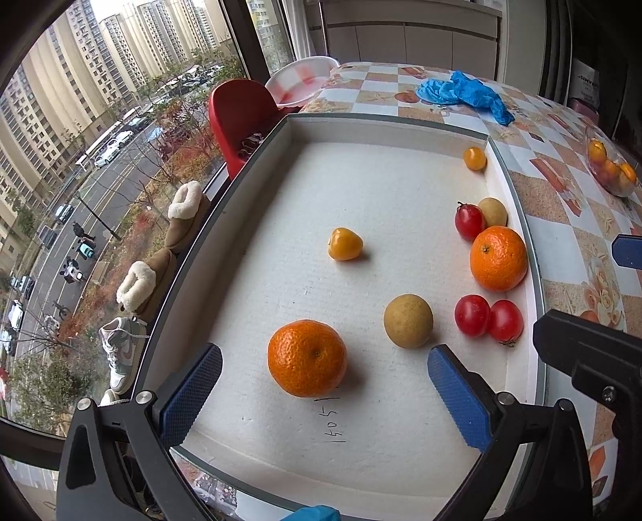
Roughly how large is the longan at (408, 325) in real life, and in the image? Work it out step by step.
Physical span ≈ 2.7 cm
Edges: (408, 293), (408, 349)
Span in the image = 349 - 293 = 56 px
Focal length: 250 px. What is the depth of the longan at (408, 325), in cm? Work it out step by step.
Distance from the camera = focal length * physical span / span in the image = 250 * 2.7 / 56 = 12.1 cm
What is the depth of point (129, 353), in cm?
51.1
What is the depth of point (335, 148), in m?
0.226
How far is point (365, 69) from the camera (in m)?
0.395
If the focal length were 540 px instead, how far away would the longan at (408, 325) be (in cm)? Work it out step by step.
Distance from the camera = focal length * physical span / span in the image = 540 * 2.7 / 56 = 26.0 cm
